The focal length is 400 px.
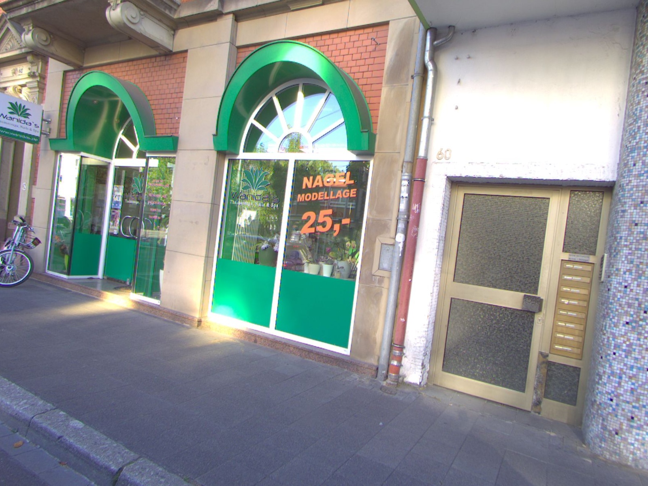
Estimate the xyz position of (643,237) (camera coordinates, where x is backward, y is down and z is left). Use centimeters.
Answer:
(-298, -4, -248)

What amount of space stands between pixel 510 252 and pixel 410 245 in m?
1.03

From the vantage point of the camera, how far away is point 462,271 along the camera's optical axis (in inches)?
169

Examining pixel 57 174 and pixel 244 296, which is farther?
pixel 57 174

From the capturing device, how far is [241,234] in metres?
6.06

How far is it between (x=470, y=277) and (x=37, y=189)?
8.30 metres

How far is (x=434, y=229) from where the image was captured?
424 cm

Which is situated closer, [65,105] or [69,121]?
[69,121]

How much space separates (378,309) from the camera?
4.41 metres

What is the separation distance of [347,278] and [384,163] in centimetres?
156

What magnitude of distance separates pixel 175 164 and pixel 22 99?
5323 mm

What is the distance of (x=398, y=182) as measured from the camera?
171 inches

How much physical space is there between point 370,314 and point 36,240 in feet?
20.8

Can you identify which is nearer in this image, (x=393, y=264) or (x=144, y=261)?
(x=393, y=264)

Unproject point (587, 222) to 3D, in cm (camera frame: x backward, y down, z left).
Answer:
(-369, -19, -252)

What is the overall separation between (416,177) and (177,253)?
145 inches

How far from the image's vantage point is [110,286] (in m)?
7.47

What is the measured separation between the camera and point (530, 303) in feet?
12.6

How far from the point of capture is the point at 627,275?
302cm

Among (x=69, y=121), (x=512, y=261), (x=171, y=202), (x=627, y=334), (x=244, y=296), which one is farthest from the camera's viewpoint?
(x=69, y=121)

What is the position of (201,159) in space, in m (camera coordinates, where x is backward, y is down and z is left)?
(-5.82, -1.14, 1.73)

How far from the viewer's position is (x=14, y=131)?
296 inches

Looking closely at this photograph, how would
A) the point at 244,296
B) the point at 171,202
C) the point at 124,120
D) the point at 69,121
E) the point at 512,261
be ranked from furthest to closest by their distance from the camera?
the point at 124,120
the point at 69,121
the point at 171,202
the point at 244,296
the point at 512,261
